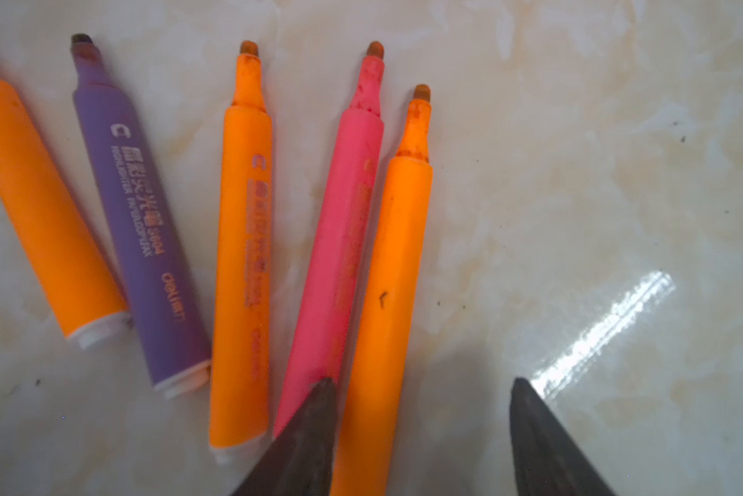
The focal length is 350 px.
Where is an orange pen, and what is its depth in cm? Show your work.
Pixel: (363, 453)
Opposite edges: (365, 295), (413, 303)
Span in the image = sqrt((413 - 365)**2 + (303 - 295)**2) = 49 px
Actual span ~ 1.4 cm
Distance = focal length * actual span / span in the image = 350 * 1.4 / 49 = 10.0 cm
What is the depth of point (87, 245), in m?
0.112
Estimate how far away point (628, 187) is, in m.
0.118
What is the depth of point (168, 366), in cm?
9.9
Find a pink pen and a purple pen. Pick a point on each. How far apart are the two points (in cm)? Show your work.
Pink pen: pixel (315, 354), depth ~ 10.1 cm
Purple pen: pixel (160, 296), depth ~ 10.3 cm
Offset in the image plane ~ 4.9 cm
Depth offset = 10.3 - 10.1 = 0.2 cm
Distance = sqrt(offset in the image plane**2 + depth offset**2) = sqrt(4.9**2 + 0.2**2) = 4.9 cm
